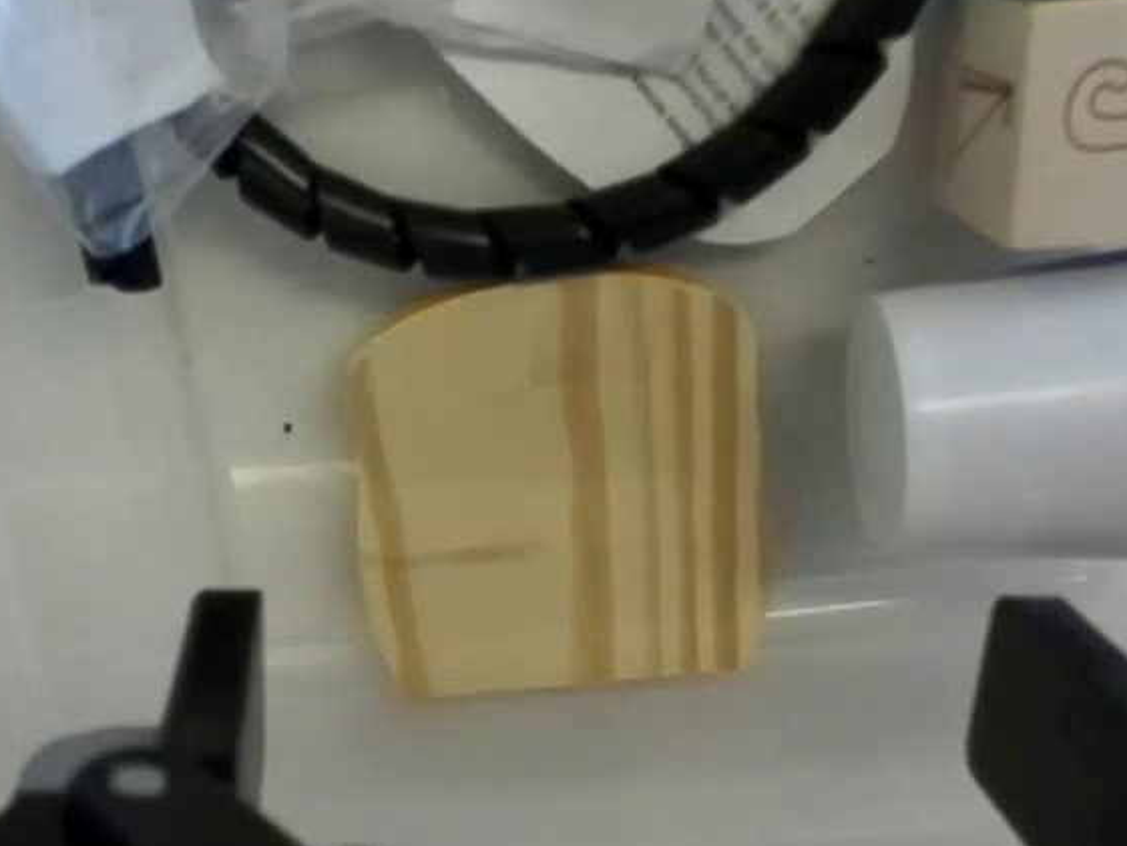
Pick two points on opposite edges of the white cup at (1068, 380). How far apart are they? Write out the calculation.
Real span ~ 4.0 cm
Opposite edges: (1051, 270), (1095, 556)
Apparent span = sqrt((1095 - 1051)**2 + (556 - 270)**2) = 289 px
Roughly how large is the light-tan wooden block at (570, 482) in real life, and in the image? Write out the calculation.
Real span ~ 6.5 cm
Opposite edges: (360, 500), (761, 466)
Apparent span = sqrt((761 - 360)**2 + (500 - 466)**2) = 402 px
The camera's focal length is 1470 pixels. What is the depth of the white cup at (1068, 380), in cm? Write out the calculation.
Distance = focal length * real span / apparent span = 1470 * 4.0 / 289 = 20.3 cm
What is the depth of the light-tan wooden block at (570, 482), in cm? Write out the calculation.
Distance = focal length * real span / apparent span = 1470 * 6.5 / 402 = 23.8 cm
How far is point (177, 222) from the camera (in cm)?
22.9
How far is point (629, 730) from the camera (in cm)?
26.7
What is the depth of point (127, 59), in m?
0.188
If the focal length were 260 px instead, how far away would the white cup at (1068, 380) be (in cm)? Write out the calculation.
Distance = focal length * real span / apparent span = 260 * 4.0 / 289 = 3.6 cm
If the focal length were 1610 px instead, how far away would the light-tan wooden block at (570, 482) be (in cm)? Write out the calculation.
Distance = focal length * real span / apparent span = 1610 * 6.5 / 402 = 26.0 cm
